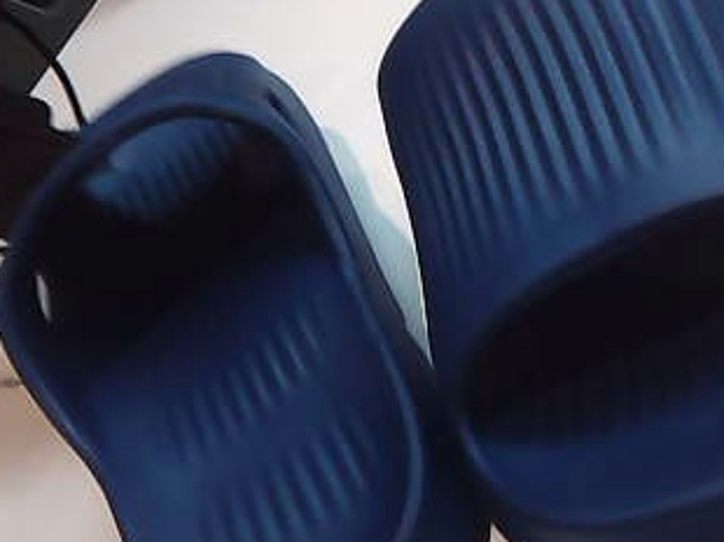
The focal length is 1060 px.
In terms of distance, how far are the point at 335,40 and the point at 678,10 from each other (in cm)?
31.8

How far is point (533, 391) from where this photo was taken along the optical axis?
0.766ft

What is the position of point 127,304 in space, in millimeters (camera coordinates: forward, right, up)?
(374, -81, -12)

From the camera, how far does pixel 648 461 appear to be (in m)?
0.200

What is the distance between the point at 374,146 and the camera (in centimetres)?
42.0

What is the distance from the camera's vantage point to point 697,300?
0.224m

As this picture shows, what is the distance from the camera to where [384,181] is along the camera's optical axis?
397 mm

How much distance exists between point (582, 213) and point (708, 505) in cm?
6.1

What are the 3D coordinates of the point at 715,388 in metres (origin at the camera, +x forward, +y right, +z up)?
(0.204, 0.069, -0.023)

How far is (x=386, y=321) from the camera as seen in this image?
0.938 feet

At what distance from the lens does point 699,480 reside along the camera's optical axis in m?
0.187

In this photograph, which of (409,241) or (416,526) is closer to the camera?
(416,526)

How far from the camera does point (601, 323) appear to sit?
23.5cm

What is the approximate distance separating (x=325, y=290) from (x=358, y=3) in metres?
0.254

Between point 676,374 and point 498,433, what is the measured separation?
41 millimetres

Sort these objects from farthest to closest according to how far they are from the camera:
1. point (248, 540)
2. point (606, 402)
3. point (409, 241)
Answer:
point (409, 241) → point (248, 540) → point (606, 402)

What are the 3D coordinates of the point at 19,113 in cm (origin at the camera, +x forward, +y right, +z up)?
(40.9, -12.8, 5.9)

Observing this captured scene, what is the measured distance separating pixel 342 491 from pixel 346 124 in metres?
0.222

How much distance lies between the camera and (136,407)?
336 millimetres

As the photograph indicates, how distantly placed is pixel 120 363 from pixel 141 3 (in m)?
0.573

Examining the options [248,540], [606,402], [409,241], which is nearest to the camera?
[606,402]

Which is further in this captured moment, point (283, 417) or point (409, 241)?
point (409, 241)
